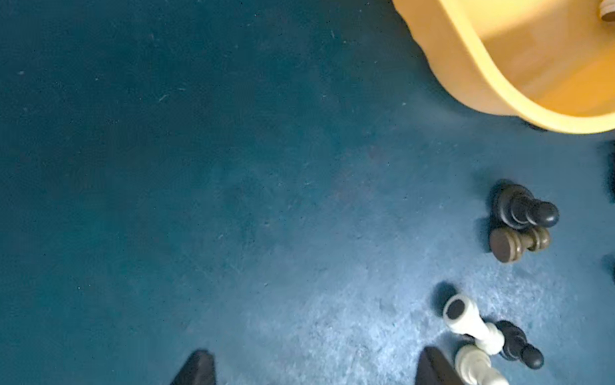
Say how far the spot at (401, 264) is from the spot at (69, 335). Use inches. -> Approx. 6.0 in.
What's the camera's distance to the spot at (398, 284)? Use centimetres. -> Approx. 22.4 cm.
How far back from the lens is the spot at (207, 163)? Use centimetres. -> Approx. 20.8 cm.
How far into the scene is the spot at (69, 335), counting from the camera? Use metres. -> Approx. 0.206 m.
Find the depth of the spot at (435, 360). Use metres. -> Approx. 0.094 m.
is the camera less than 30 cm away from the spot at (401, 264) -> Yes.
